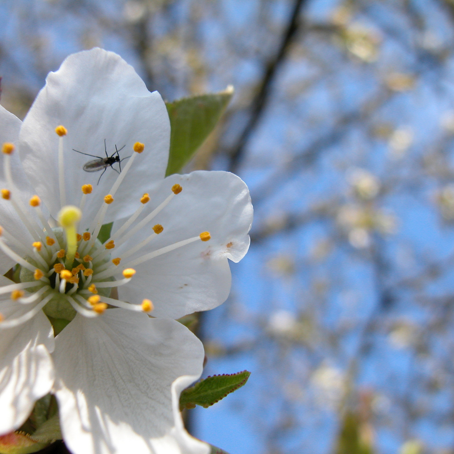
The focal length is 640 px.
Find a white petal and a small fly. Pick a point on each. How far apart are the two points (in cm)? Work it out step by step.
White petal: pixel (90, 122), depth ~ 4.5 cm
Small fly: pixel (103, 161), depth ~ 4.7 cm
Gap across the image ~ 0.3 cm
Depth gap = 4.7 - 4.5 = 0.2 cm
Straight-line distance = sqrt(gap across the image**2 + depth gap**2) = sqrt(0.3**2 + 0.2**2) = 0.4 cm
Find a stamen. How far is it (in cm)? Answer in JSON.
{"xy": [61, 163], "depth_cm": 4.4}
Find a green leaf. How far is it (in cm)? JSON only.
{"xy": [193, 125], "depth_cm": 5.3}
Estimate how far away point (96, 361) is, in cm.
4.2
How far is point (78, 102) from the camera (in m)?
0.044
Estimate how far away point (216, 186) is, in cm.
4.5
